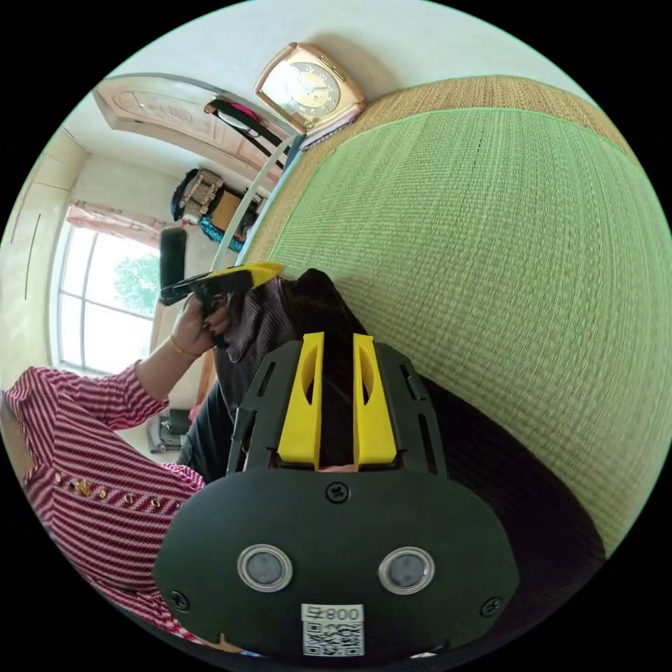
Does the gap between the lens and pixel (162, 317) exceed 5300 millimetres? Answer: no
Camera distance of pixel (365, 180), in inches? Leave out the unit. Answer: 13.2
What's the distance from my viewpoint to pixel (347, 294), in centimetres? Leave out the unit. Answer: 30.4
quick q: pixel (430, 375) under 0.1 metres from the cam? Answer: no
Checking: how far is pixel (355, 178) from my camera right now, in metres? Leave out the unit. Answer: 0.362
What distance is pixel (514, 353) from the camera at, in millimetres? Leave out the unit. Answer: 139
